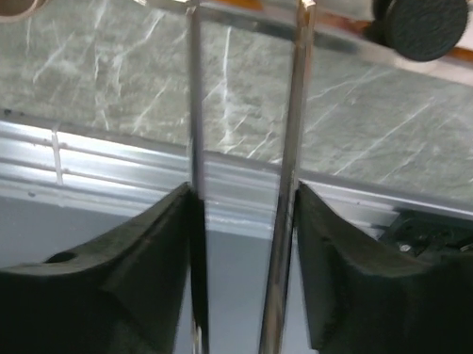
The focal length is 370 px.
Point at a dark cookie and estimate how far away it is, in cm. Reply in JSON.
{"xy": [426, 15], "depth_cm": 20.1}
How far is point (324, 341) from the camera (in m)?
0.084
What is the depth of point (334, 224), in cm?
9.9
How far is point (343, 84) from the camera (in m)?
0.251
